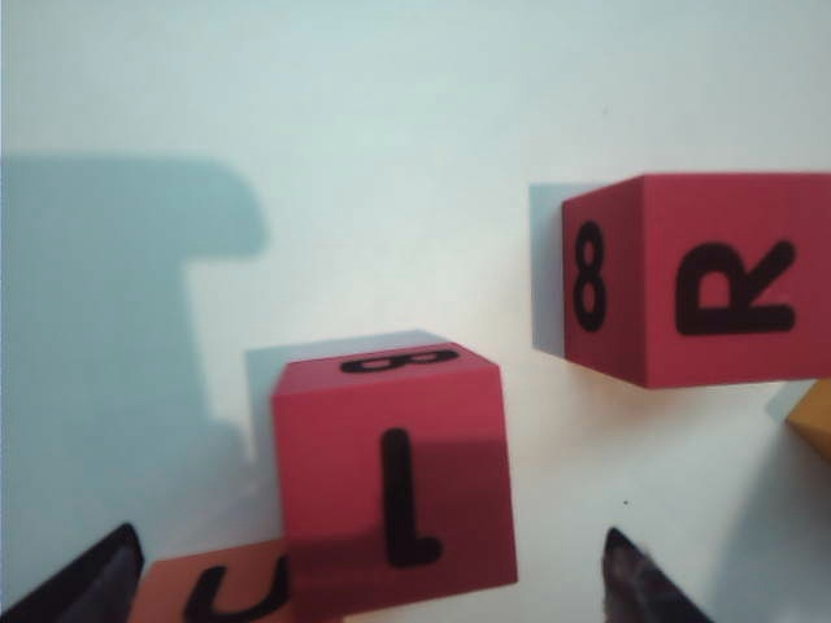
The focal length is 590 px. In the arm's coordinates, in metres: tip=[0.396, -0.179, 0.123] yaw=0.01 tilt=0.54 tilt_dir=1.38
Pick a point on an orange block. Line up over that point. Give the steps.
Orange block: pixel (809, 418)
Spot straight below the gripper: (364, 490)
Gap right in the image ~ 0.142 m
Gap up in the image ~ 0.011 m
Image right, in the arm's axes = (cos(yaw), sin(yaw)) = (cos(0.01), sin(0.01)) = (1.000, 0.010)
Image up, in the arm's axes = (-sin(yaw), cos(yaw)) = (-0.010, 1.000)
Move = gap right * image right + gap up * image up = 0.142 * (1.000, 0.010) + 0.011 * (-0.010, 1.000) = (0.142, 0.012) m
New position = tip + move = (0.396, -0.179) + (0.142, 0.012) = (0.538, -0.167) m
Length of the move = sqrt(0.142**2 + 0.012**2) = 0.143 m
Lined up to begin with (within 0.02 m)? 0.143 >= 0.02, so no
